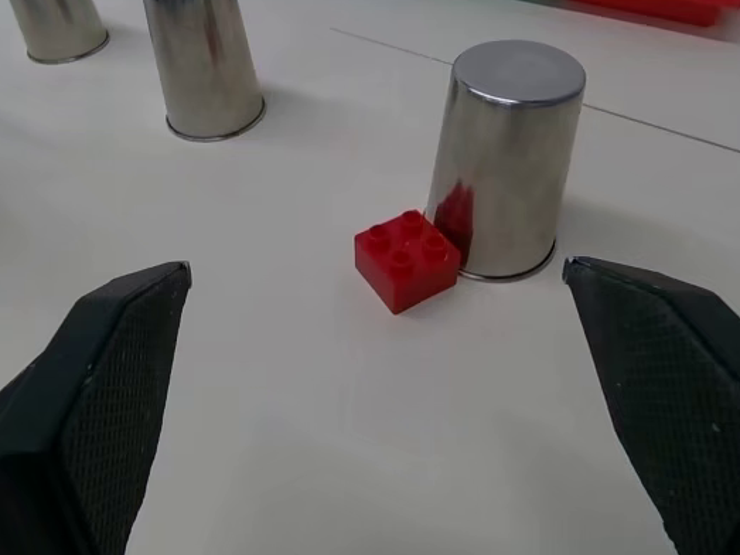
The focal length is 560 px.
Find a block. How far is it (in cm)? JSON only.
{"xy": [408, 259], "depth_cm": 21.4}
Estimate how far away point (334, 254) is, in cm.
24.6
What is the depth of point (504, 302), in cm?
22.1
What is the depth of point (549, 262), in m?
0.234
